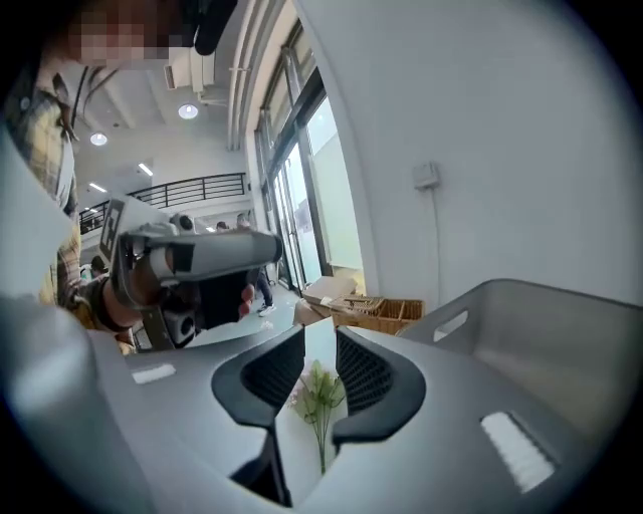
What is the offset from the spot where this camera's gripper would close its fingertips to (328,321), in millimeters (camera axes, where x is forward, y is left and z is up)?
(500, -36, -245)

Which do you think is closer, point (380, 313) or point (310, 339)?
point (380, 313)

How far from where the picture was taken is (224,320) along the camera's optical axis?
0.447 feet

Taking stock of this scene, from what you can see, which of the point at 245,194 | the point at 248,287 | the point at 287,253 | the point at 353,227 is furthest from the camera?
the point at 245,194

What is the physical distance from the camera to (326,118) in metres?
1.281

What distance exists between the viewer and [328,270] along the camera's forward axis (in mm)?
1772

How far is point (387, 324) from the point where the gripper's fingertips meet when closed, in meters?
0.390

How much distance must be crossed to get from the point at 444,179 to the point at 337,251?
1268 mm

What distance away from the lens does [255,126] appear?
11.471 ft

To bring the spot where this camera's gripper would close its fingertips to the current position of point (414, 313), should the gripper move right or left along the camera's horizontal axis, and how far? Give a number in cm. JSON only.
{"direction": "right", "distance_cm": 32.7}

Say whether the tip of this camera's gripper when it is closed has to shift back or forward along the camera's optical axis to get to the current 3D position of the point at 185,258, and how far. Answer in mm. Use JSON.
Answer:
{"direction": "back", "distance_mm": 22}

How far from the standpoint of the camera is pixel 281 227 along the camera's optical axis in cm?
305.3

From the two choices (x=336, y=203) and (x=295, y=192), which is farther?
(x=295, y=192)

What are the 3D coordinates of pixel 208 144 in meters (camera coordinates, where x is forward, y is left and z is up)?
(3.745, 3.766, 3.588)

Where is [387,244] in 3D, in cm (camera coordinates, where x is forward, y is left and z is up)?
(64.1, -29.3, 3.0)

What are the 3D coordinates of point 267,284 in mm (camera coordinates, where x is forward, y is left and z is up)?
(2404, 883, -553)

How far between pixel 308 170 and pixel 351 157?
1.129m

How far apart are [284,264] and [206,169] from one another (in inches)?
167.26

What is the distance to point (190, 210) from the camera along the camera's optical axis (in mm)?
3921

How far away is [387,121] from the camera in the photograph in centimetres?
47.8

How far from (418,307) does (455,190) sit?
15.66 inches

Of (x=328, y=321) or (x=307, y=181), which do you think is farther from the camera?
(x=307, y=181)

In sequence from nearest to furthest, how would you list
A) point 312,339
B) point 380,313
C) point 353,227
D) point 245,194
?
point 380,313 < point 312,339 < point 353,227 < point 245,194

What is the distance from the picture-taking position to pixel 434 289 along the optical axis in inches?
19.07

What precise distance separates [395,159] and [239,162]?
5650 mm

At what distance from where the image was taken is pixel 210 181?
13.433 ft

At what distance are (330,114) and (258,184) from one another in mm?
3229
